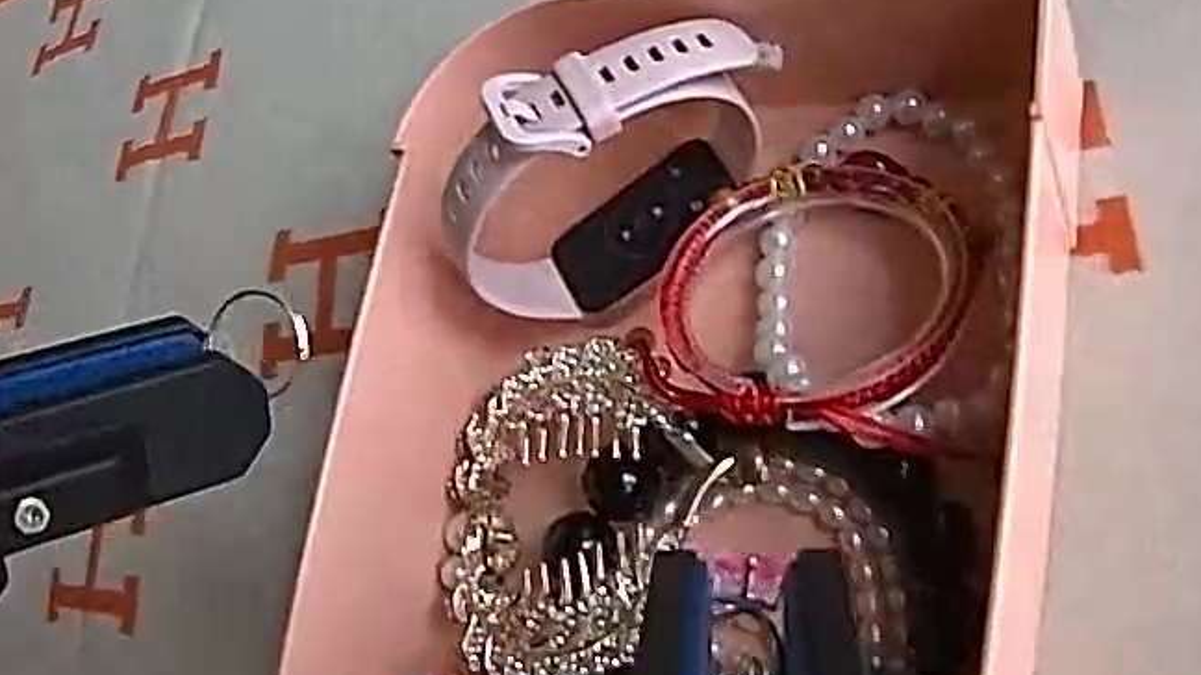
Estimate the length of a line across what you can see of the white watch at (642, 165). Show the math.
Actual size ≈ 6.8 cm
Edges: (443, 226), (757, 131)
Apparent size = √((757 - 443)² + (226 - 131)²) = 328 px
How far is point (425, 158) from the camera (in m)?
0.23
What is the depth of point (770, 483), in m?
0.21
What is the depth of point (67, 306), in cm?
33.5
